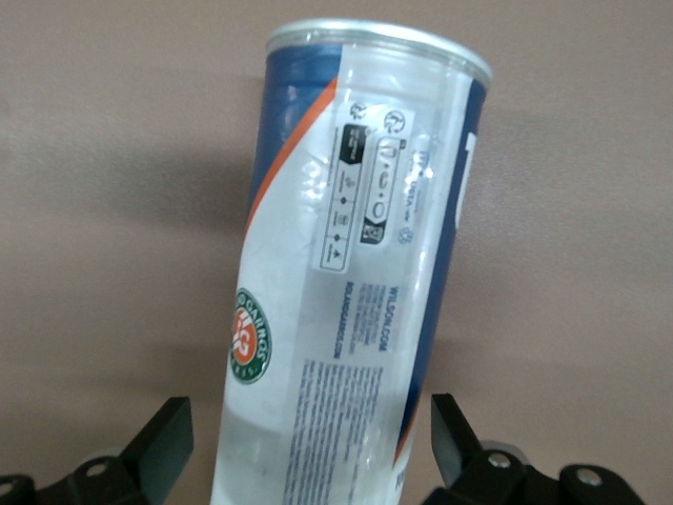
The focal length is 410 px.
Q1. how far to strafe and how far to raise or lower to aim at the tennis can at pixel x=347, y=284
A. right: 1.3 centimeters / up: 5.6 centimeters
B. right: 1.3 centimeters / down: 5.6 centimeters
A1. A

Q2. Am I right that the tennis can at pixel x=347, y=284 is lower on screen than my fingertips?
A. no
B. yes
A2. A

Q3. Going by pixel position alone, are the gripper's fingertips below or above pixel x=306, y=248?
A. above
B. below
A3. B

